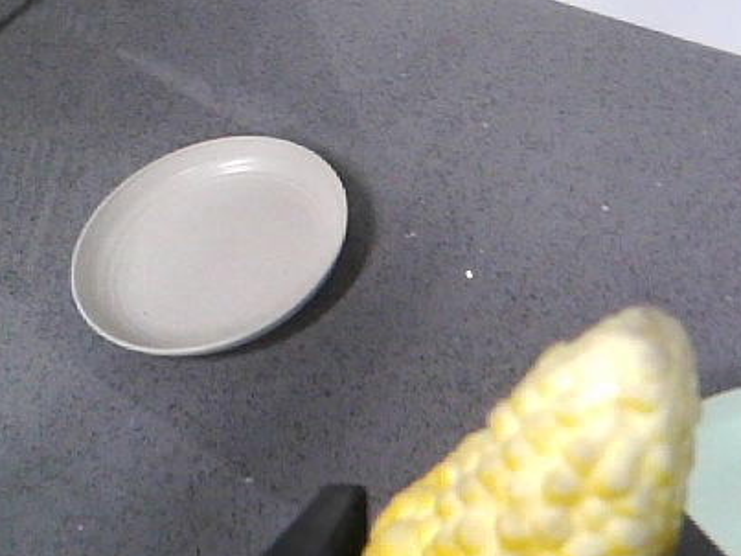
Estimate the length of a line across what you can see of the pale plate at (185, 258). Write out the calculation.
Real size ≈ 19.4 cm
Edge pixels: (82, 310), (338, 182)
Size in pixels = sqrt((338 - 82)^2 + (310 - 182)^2) = 286 px
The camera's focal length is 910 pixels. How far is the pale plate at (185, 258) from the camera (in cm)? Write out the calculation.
Distance = focal length * real size / size in pixels = 910 * 19.4 / 286 = 61.7 cm
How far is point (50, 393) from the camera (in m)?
0.615
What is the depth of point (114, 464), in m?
0.572
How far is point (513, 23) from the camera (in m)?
0.760
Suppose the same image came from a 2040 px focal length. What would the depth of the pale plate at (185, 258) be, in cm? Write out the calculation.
Distance = focal length * real size / size in pixels = 2040 * 19.4 / 286 = 138.4 cm
